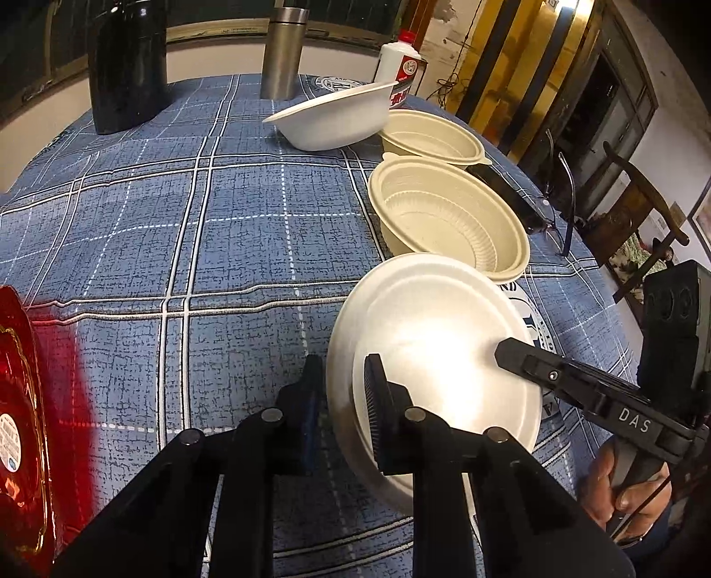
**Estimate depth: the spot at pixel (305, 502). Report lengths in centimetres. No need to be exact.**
approx. 11 centimetres

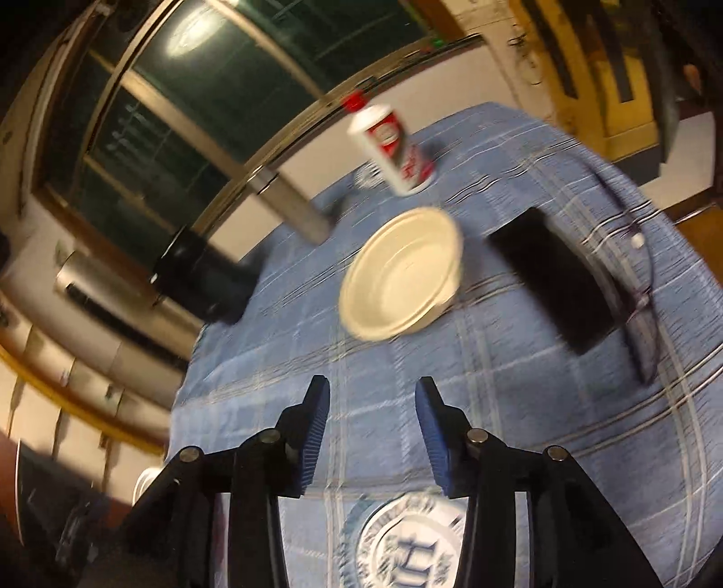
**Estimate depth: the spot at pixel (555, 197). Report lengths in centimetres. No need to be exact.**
approx. 23 centimetres

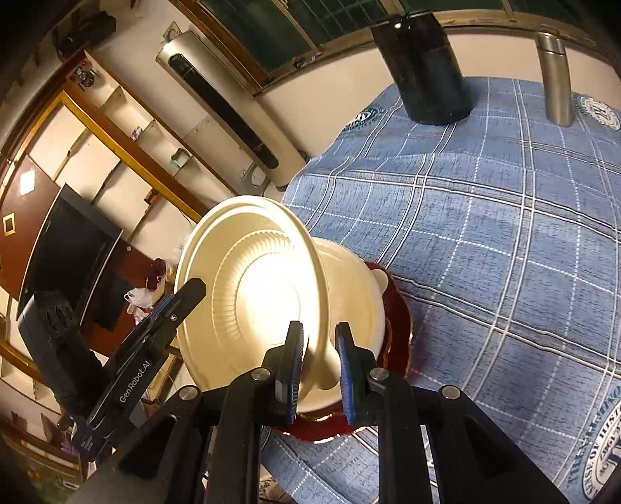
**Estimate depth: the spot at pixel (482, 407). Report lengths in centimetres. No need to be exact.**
approx. 15 centimetres

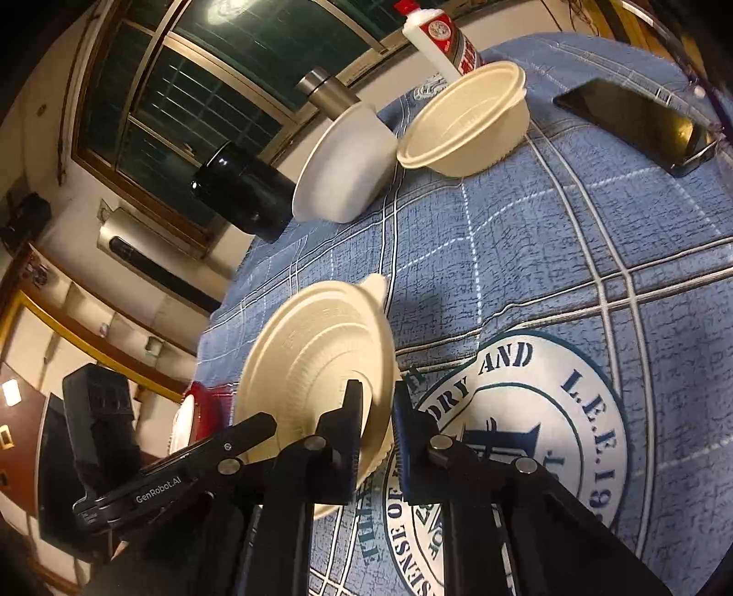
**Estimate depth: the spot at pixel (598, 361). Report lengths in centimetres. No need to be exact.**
approx. 9 centimetres

